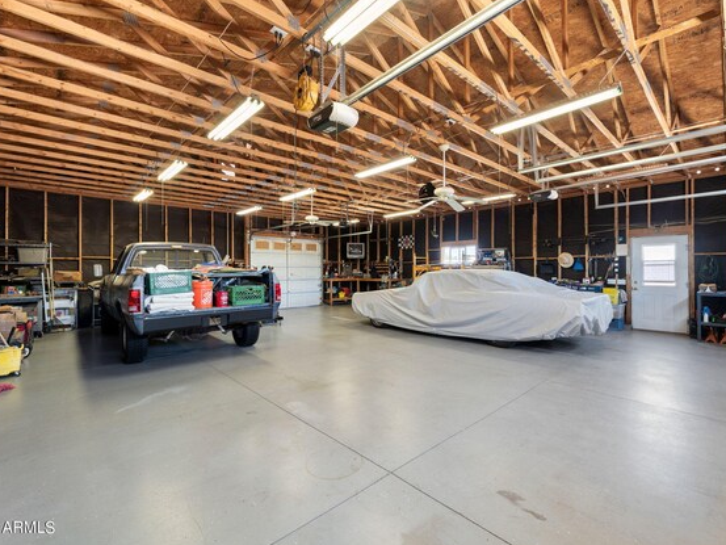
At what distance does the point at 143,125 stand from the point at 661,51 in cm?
670

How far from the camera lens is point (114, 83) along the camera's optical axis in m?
4.41

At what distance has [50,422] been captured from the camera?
2.79m

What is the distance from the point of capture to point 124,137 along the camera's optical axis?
511cm

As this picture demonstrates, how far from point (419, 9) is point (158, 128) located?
3.78 meters

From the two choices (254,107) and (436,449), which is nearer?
(436,449)

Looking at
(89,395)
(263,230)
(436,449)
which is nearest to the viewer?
(436,449)

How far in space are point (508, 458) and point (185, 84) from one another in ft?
17.6

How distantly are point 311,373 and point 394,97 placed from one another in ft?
14.0

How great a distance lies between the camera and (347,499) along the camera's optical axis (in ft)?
5.69

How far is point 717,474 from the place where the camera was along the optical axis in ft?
6.04

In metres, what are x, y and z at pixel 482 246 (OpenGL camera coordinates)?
(3.88, 0.84, -10.37)

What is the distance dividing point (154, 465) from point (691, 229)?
385 inches

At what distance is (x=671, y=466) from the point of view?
1928mm

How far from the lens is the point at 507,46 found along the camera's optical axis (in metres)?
3.70

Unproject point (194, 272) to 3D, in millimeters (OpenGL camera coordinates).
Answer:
(-2160, -2, -4399)

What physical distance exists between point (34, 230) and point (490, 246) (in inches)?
474

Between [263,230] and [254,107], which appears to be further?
[263,230]

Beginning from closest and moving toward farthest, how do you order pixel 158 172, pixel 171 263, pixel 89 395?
pixel 89 395, pixel 158 172, pixel 171 263

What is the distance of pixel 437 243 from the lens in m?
11.7

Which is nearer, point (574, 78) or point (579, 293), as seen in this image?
point (574, 78)

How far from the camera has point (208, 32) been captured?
10.4 ft

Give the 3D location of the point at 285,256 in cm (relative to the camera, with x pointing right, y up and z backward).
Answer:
(-276, 57, -1213)
